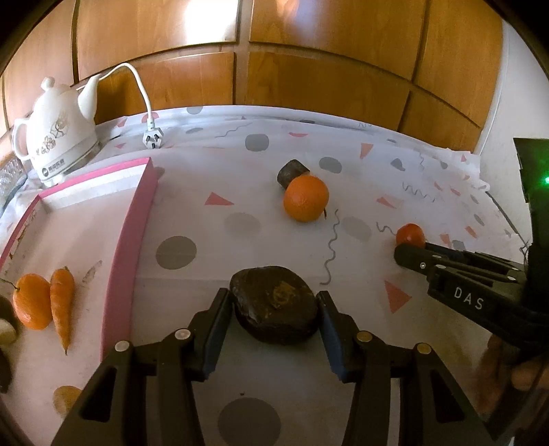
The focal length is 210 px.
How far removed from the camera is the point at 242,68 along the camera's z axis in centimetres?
29.5

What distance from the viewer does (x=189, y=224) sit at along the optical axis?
157mm

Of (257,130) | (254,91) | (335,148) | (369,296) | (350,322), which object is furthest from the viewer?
(254,91)

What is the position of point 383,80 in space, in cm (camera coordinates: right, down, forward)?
(23.9, -34.2, 30.9)

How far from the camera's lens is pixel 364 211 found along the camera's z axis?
0.204 m

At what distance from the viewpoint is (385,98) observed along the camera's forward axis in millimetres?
342

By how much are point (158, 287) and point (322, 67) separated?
438 millimetres

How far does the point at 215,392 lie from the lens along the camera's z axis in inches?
3.21

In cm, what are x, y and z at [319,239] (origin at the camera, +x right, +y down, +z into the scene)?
(3.8, 0.1, 16.6)

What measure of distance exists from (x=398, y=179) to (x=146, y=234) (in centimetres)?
31.9

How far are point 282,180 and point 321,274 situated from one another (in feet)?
0.326

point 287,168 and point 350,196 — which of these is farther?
point 350,196

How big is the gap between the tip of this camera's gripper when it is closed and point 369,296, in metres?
0.068

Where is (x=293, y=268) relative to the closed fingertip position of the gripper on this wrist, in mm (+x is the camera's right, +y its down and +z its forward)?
(14, -15, 11)

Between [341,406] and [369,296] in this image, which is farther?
[369,296]

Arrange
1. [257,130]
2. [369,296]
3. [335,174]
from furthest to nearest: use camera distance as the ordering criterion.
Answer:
1. [257,130]
2. [335,174]
3. [369,296]

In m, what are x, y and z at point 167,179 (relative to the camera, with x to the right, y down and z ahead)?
(-0.109, -0.062, 0.194)

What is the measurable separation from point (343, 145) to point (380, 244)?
0.167 m

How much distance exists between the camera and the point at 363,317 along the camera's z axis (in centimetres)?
12.0

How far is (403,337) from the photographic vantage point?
11.1 centimetres

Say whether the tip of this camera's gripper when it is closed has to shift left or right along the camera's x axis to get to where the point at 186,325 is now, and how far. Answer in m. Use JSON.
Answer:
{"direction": "left", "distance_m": 0.048}

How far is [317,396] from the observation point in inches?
3.34

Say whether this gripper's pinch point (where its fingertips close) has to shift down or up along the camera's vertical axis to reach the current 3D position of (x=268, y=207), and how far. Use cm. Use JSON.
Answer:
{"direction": "up", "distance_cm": 6.2}

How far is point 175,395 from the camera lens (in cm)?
4.5

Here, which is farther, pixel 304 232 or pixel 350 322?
pixel 304 232

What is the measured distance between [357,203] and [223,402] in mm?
210

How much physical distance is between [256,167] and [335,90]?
0.285 m
